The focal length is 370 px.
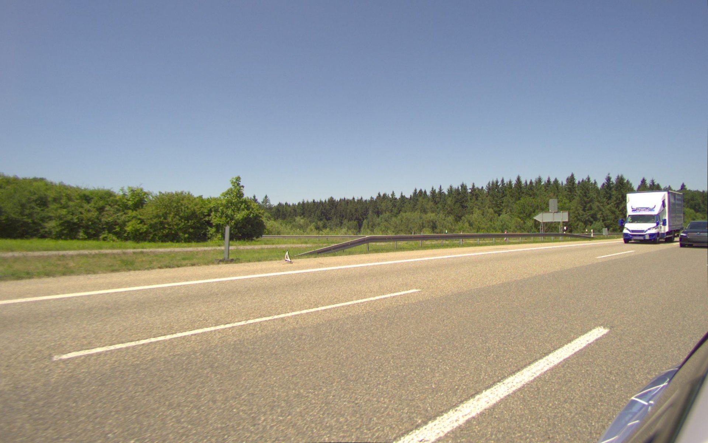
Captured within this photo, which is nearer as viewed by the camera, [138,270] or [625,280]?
[625,280]

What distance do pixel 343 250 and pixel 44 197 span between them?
878 inches

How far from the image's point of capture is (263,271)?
10376 millimetres

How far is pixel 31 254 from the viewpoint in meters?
15.6

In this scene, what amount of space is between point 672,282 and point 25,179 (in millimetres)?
41288

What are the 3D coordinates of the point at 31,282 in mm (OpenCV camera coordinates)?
(-7406, 1454, 8531)

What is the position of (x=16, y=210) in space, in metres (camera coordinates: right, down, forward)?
(-21.38, -0.39, 23.55)

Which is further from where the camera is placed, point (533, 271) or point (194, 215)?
point (194, 215)

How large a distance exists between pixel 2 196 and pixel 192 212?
12399 millimetres

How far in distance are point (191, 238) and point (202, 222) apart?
1338 millimetres

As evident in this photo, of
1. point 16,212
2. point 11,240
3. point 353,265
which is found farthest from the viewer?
point 16,212

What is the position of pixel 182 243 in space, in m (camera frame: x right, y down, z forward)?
(-11.17, 1.67, 24.58)

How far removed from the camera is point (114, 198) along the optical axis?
84.1 feet

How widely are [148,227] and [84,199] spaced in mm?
4787

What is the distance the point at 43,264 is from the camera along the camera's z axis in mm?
11407

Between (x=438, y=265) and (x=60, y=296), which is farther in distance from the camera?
(x=438, y=265)

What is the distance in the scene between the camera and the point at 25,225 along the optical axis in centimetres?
2366

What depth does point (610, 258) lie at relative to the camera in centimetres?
1426

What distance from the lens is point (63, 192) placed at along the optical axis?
24906 mm

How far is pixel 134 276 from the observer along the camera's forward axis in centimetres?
945

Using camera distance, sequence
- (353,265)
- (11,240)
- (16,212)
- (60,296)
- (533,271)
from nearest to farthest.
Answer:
(60,296) → (533,271) → (353,265) → (11,240) → (16,212)

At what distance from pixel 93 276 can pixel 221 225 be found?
54.1 ft

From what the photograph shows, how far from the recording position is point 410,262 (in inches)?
500
